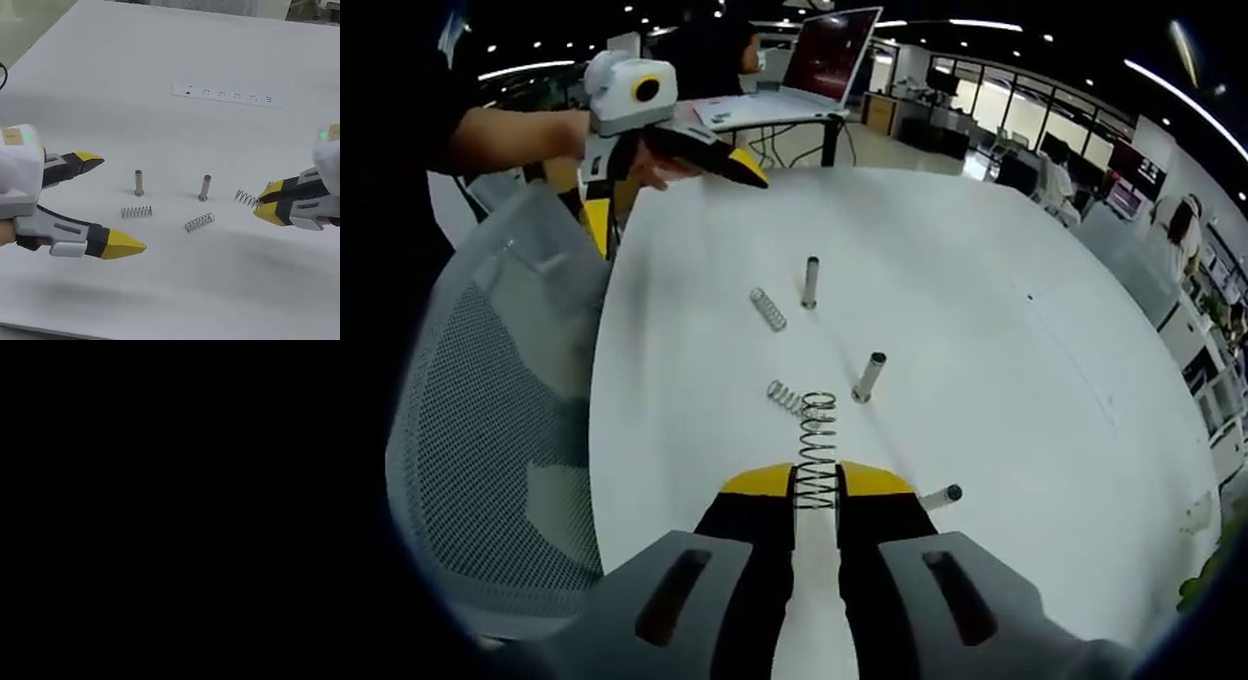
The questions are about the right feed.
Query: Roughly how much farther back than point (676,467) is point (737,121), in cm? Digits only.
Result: 20.1
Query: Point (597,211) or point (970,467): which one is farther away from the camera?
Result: point (970,467)
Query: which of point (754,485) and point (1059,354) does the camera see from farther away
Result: point (1059,354)
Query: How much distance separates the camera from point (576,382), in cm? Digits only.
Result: 24.1
